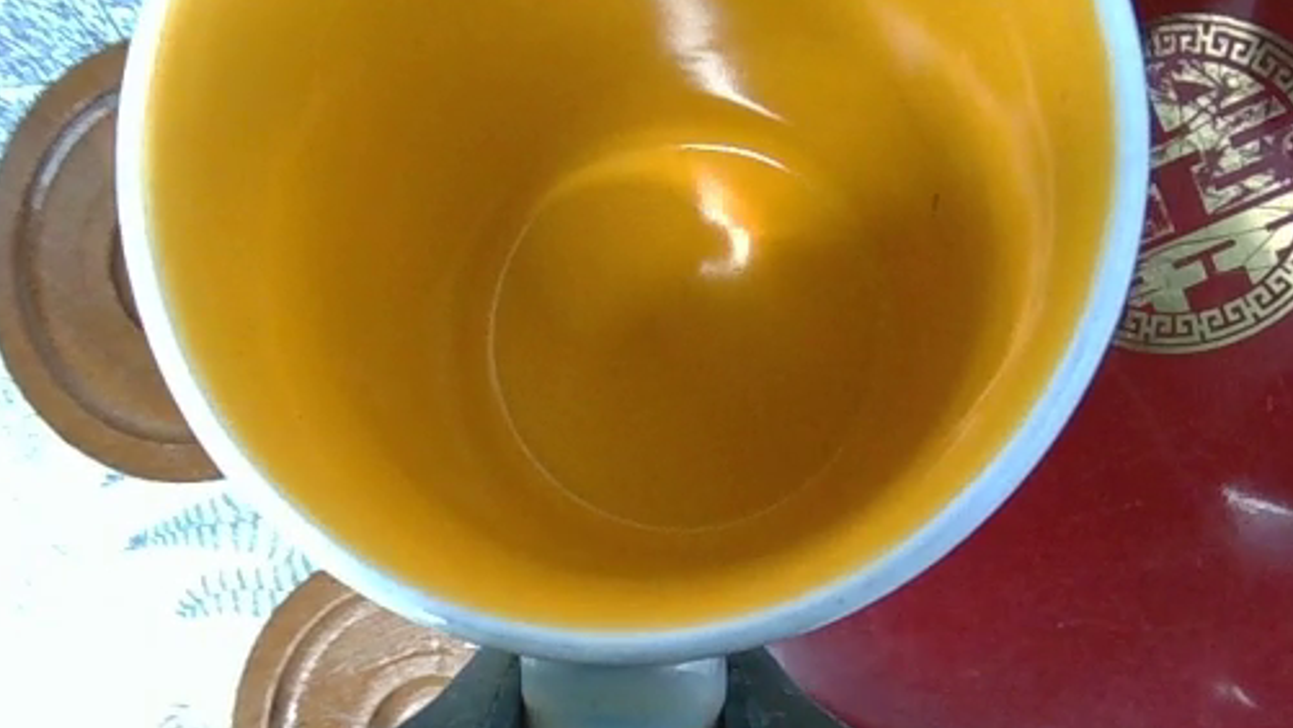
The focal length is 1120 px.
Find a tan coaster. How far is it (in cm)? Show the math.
Pixel: (52, 256)
Edge pixels: (37, 100), (119, 468)
Size in pixels = sqrt((119 - 37)^2 + (468 - 100)^2) = 377 px
Real size ≈ 9.4 cm
Distance = focal length * real size / size in pixels = 1120 * 9.4 / 377 = 27.9 cm
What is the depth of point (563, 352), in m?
0.152
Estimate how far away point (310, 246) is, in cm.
11.9
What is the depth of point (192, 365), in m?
0.096
